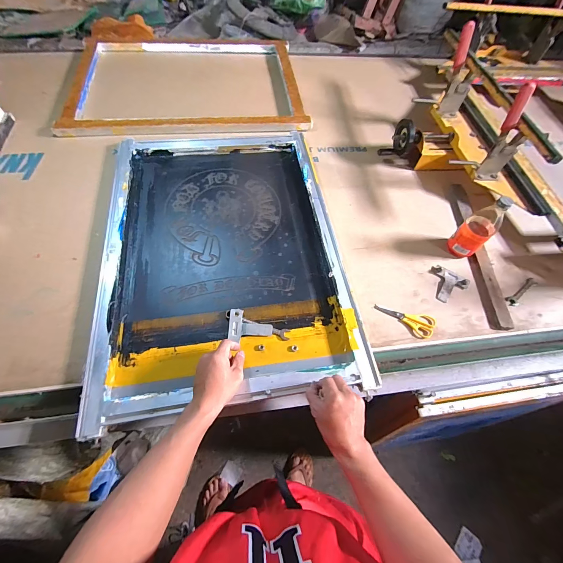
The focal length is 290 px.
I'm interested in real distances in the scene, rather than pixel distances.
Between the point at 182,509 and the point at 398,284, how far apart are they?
1.23m

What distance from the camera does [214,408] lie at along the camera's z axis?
1.498 feet

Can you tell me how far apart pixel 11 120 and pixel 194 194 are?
0.65m

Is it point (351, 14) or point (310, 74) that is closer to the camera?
point (310, 74)

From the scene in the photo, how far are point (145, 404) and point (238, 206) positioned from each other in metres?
0.51

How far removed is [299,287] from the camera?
2.147 ft

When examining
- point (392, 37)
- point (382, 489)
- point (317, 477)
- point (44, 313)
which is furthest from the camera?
point (392, 37)

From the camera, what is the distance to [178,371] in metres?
0.56

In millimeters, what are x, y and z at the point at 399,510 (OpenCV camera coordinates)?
(159, 308, 386)

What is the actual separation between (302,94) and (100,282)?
0.91 meters

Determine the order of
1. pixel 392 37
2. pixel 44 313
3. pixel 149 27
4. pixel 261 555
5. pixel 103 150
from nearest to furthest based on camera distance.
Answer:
1. pixel 261 555
2. pixel 44 313
3. pixel 103 150
4. pixel 149 27
5. pixel 392 37

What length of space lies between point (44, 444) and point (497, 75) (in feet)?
5.91

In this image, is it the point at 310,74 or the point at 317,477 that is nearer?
the point at 310,74

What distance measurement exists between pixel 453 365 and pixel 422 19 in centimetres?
222.8

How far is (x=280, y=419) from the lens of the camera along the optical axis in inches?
53.78

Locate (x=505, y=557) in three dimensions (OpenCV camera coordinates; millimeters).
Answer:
(959, 1186, 1230)

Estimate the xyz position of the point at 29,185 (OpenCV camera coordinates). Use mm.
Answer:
(-682, -259, 776)

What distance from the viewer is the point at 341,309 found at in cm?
60.9

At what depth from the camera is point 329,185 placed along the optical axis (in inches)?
32.08

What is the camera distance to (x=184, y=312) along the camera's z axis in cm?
61.8

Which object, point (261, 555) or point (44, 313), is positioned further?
point (44, 313)

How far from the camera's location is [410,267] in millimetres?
707

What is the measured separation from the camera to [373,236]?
745 millimetres
